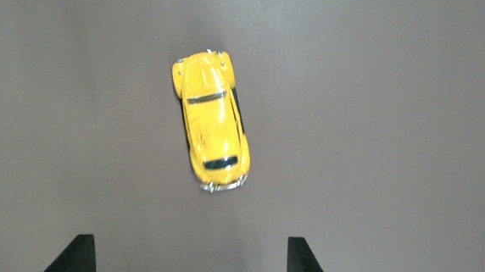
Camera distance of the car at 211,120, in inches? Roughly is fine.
It's roughly 9 in from the lens.
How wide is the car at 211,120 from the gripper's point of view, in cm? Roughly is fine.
About 4 cm, judging by the image.
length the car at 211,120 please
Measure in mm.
Maybe 105 mm.
